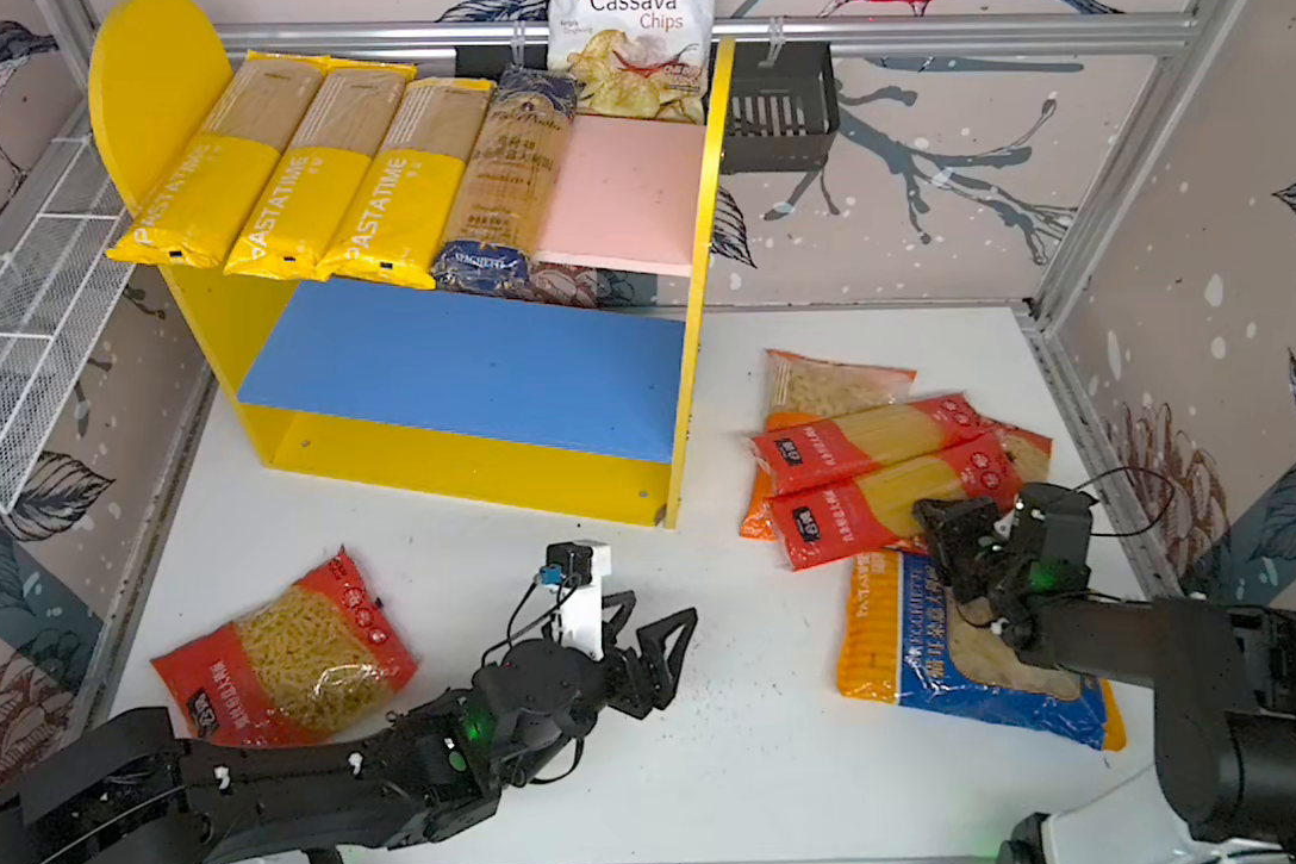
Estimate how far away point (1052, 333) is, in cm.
127.8
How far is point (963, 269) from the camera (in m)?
1.228
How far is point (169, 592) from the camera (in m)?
0.979
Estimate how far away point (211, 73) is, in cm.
85.9
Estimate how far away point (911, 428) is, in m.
1.031
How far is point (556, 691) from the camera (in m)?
0.600
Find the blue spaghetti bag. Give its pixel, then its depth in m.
(518, 168), 0.750 m
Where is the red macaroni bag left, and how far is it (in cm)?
(299, 667), 86.3 cm
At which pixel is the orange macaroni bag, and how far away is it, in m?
(798, 387), 1.088 m
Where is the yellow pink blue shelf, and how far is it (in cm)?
(571, 387), 96.1 cm
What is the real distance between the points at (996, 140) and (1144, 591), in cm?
56.1
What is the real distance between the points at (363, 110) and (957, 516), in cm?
69.8
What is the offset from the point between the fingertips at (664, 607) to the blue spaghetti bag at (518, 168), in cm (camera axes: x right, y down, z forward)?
-12.8, -38.8, -3.2
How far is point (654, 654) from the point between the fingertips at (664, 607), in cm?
9.4
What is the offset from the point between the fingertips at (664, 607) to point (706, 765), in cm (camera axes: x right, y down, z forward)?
4.7, 17.1, 6.4
